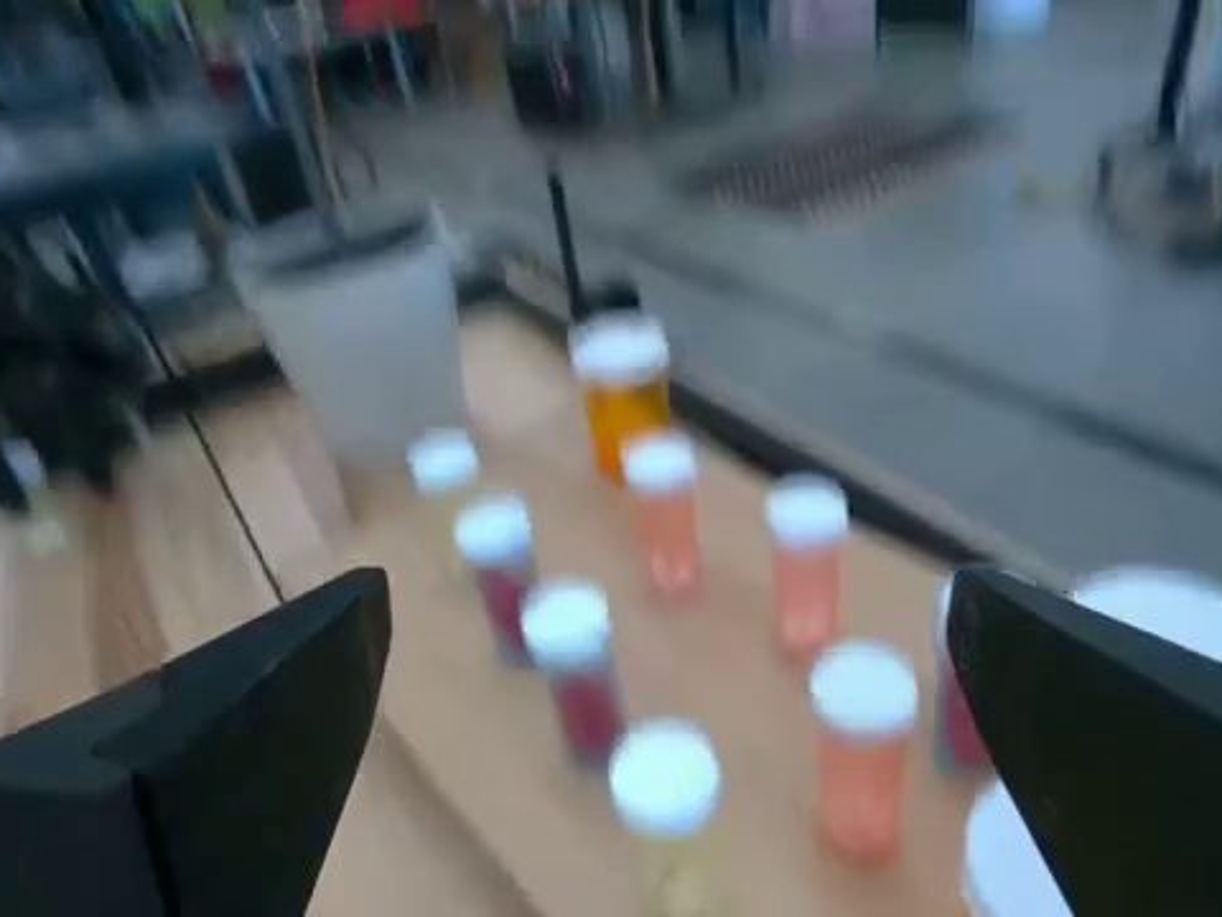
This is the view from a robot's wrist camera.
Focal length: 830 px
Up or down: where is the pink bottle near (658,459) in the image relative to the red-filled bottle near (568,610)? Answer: Up
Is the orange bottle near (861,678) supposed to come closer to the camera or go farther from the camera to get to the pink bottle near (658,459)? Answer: Farther
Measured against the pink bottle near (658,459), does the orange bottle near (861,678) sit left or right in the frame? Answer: Right
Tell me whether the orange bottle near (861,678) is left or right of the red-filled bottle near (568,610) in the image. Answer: Right
